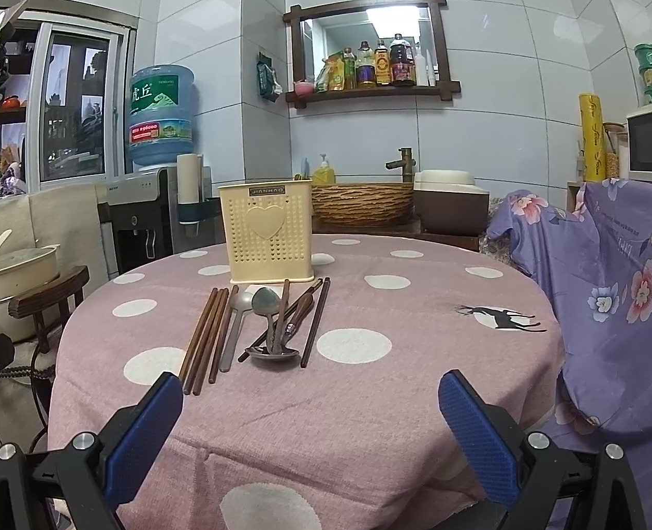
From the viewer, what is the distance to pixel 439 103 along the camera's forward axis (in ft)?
3.846

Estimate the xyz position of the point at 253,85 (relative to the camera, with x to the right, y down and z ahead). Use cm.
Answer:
(-27.6, -71.2, 109.2)

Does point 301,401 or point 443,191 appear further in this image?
point 443,191

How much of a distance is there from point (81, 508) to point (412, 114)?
4.730ft

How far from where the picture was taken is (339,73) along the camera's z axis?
3.907 ft

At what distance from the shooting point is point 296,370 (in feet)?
0.830

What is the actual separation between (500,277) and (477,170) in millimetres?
901

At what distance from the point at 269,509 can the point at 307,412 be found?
0.074 metres

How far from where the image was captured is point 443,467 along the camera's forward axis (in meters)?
0.175

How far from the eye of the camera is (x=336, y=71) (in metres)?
1.191

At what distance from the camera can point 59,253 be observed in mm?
822

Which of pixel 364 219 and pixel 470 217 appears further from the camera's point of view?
pixel 364 219

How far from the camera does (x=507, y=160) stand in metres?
1.139

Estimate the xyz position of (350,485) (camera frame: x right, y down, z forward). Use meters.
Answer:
(0.016, 0.128, 0.154)

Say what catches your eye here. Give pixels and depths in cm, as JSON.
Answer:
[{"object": "cream utensil holder", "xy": [269, 231], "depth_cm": 46.7}, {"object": "tabletop", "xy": [361, 415], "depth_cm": 19.7}, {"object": "brown chopsticks", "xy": [206, 340], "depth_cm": 29.9}]

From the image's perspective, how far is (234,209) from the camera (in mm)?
455

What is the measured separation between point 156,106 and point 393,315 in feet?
3.460

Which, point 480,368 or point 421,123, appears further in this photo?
point 421,123
